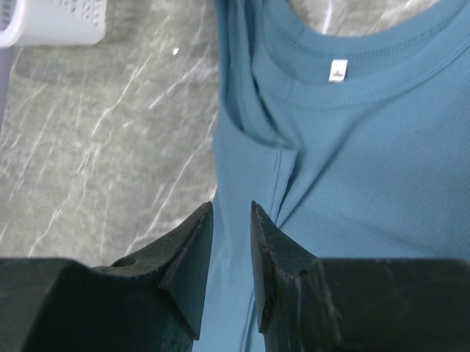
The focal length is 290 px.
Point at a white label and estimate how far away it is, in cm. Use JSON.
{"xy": [338, 65], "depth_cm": 21.8}
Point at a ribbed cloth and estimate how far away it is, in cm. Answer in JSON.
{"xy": [356, 163], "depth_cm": 21.7}
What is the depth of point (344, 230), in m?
0.222
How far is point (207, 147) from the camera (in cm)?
28.0
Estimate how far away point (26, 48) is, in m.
0.427
